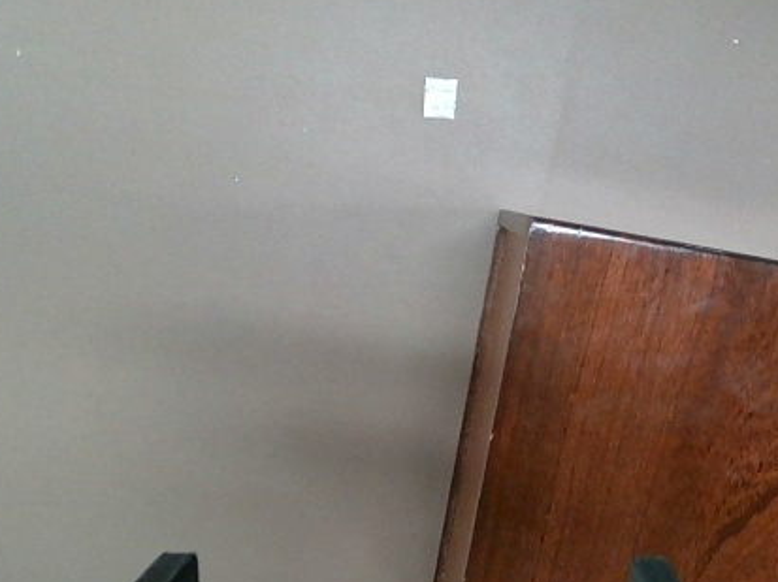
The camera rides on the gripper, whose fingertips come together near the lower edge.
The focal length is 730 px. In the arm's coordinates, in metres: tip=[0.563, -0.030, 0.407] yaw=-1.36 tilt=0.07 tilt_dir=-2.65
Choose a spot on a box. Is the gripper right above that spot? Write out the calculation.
Box: at (718, 500)
Going straight down, the gripper lands at: (436, 296)
Offset right in the picture: about 0.148 m
Offset up in the picture: about -0.079 m
Picture right, in the arm's axes = (cos(yaw), sin(yaw)) = (cos(-1.36), sin(-1.36)) = (0.209, -0.978)
Picture up, in the arm's axes = (-sin(yaw), cos(yaw)) = (0.978, 0.209)
Move = offset right * picture right + offset up * picture up = 0.148 * (0.209, -0.978) + (-0.079) * (0.978, 0.209) = (-0.046, -0.161) m
New position = tip + move = (0.563, -0.030) + (-0.046, -0.161) = (0.517, -0.191) m
Distance to move = sqrt((-0.046)^2 + (-0.161)^2) = 0.167 m
Lined up (within 0.02 m)? 0.167 >= 0.02, so no
